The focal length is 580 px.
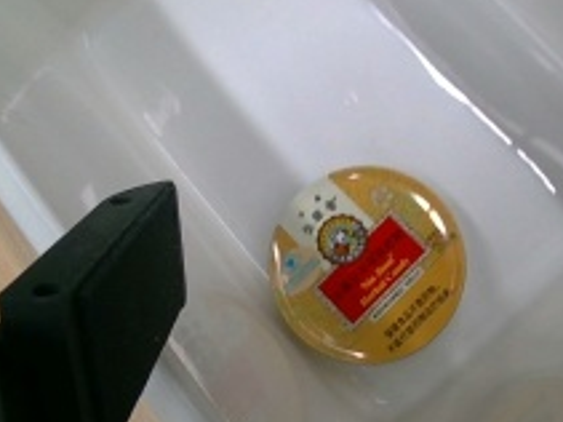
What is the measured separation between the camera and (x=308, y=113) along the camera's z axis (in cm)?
24.5

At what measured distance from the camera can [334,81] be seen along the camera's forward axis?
24.5 centimetres

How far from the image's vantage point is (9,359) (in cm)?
7.0

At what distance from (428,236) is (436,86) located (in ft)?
0.230

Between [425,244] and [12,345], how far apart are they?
0.159m

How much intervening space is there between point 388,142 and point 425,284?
0.064 m

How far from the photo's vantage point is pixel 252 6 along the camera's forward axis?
0.845ft

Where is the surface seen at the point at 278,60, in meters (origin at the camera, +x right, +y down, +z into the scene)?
(0.000, -0.065, 0.251)

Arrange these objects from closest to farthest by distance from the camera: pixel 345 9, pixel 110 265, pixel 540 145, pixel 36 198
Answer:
pixel 110 265, pixel 36 198, pixel 540 145, pixel 345 9

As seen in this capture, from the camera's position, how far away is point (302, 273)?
0.701ft

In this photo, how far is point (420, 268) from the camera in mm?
205

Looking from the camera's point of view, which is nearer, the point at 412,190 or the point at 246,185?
the point at 412,190

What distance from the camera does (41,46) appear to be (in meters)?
0.243

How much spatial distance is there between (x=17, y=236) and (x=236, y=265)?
0.315 ft

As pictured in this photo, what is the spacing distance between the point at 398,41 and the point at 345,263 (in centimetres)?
10.1

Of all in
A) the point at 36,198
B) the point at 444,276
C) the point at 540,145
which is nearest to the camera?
the point at 36,198

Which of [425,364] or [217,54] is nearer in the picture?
[425,364]

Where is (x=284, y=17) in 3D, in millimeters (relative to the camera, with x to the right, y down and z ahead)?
(2, -85, 254)

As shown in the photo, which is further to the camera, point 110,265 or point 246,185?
point 246,185

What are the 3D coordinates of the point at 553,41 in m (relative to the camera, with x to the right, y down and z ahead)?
(0.114, -0.071, 0.229)

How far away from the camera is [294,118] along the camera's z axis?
0.246m

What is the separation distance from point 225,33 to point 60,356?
0.693ft

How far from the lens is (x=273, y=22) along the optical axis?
0.254m
